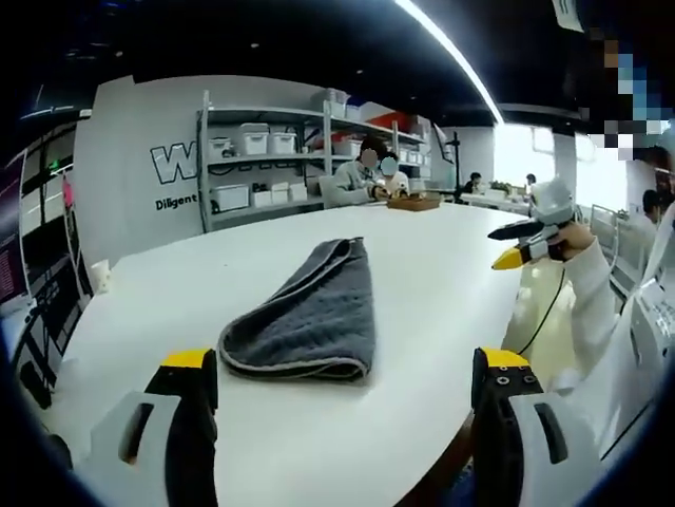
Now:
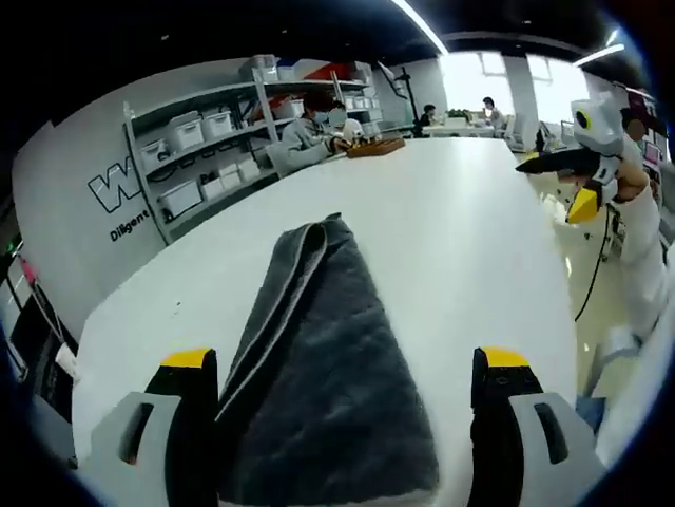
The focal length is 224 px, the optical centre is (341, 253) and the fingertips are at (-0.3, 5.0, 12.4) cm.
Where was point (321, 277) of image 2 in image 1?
[339, 270]
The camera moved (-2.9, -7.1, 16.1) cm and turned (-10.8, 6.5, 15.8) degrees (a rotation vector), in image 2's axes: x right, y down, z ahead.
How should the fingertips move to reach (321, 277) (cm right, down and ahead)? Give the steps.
Same point in image 1: (339, 270)
Lens distortion: small
With the camera's turn undone = (339, 270) rotated by (10.8, -6.5, -15.8) degrees = (313, 232)
Parallax in y = 232 - 277 = -45 px
Pixels from centre = 232 - 253 = -21 px
Depth = (focal length * move down - pixels from centre * move ahead) / parallax = (224 * (-7.1) - (-21) * 16.1) / (-45) = (-1590.4 - (-338.1)) / (-45) = -1252.3 / (-45) = 27.8 cm
Right of the camera = (x - centre x) * depth / focal length = (321 - 341) * 27.8 / 224 = -2.5 cm
Down from the camera = (y - centre y) * depth / focal length = (277 - 253) * 27.8 / 224 = 3.0 cm
Offset = (right, down, depth) - fingertips = (-2.5, 3.0, 27.8) - (-0.3, 5.0, 12.4) = (-2.2, -2.0, 15.4) cm
Is that point where the fingertips would close? no
